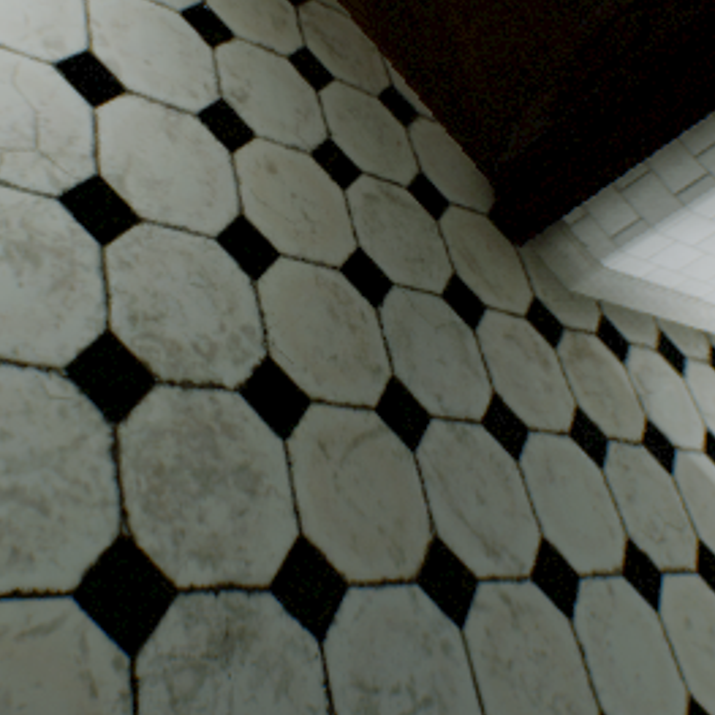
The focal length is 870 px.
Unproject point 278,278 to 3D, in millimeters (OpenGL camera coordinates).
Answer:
(-205, 212, -2206)

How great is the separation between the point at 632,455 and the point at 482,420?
721mm

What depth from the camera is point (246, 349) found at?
2.02 m

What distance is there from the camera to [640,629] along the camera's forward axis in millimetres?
2543

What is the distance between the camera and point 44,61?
1.99m

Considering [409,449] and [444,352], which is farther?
[444,352]

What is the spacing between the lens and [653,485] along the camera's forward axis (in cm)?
297

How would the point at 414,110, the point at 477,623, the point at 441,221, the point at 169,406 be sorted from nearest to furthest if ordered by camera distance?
the point at 169,406, the point at 477,623, the point at 441,221, the point at 414,110

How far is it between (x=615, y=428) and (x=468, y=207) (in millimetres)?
876

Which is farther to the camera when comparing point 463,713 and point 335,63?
point 335,63

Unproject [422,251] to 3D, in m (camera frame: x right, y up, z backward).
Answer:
(0.20, 0.35, -2.71)

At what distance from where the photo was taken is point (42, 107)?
75.8 inches

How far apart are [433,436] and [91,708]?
1.12 m

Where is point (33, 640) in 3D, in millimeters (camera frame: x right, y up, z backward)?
(-513, -430, -1442)

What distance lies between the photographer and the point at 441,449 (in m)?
2.33

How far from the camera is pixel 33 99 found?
1.92 metres

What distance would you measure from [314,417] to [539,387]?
0.98 metres

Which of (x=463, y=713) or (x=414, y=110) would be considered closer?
(x=463, y=713)

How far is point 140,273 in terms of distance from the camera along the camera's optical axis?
1908 mm

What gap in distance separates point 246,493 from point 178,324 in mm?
390

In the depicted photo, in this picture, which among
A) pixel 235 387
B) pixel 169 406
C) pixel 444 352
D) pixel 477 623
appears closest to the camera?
pixel 169 406

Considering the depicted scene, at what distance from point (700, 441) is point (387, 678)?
6.27ft

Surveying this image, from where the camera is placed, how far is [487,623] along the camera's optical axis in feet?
7.07
